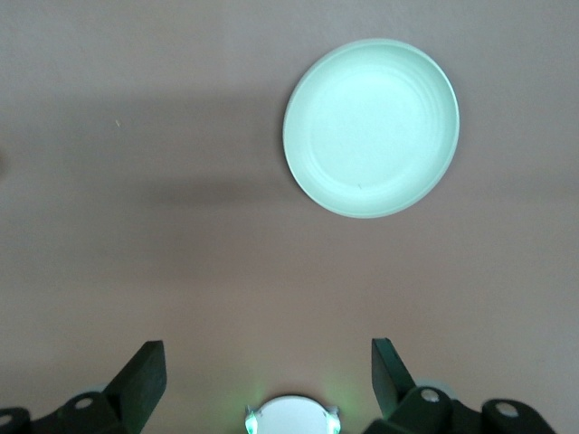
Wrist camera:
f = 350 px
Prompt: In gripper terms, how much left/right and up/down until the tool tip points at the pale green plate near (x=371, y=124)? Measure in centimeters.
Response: right by 11.9 centimetres and up by 14.8 centimetres

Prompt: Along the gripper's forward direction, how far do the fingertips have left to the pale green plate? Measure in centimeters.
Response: 31.5 centimetres

